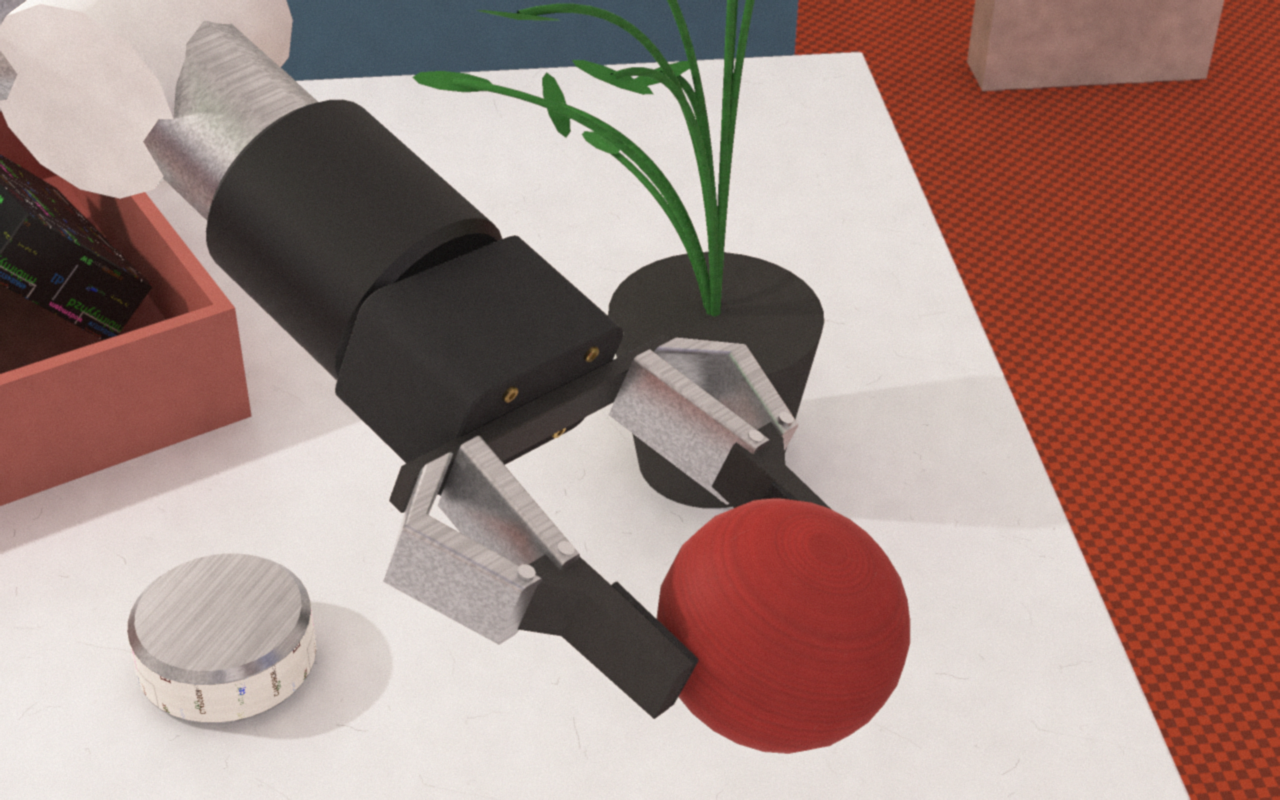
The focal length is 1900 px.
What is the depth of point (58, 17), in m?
0.558
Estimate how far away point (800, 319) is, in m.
0.965
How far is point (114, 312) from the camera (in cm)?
105.8
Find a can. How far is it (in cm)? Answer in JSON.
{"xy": [222, 638], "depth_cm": 87.6}
